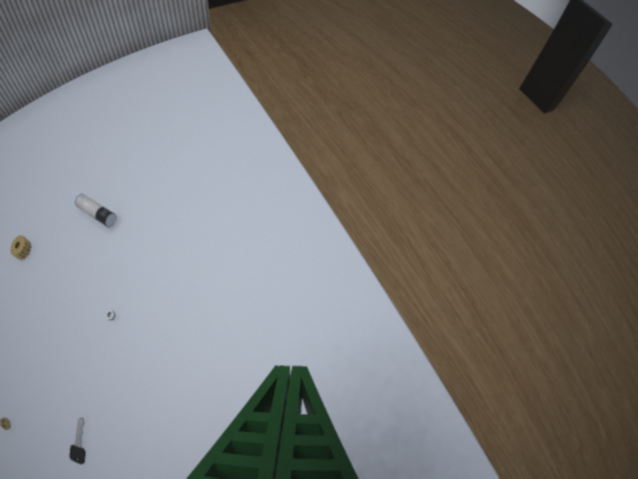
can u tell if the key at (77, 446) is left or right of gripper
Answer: Easy: left.
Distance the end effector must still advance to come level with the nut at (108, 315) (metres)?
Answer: I'd say 0.169m.
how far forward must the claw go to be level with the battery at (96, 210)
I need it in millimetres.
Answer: 238mm along the approach axis.
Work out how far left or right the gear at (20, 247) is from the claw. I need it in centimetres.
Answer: Around 36.8cm left.
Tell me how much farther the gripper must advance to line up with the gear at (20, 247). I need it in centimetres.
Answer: About 19.4cm, forward only.
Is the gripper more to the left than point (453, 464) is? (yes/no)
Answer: yes
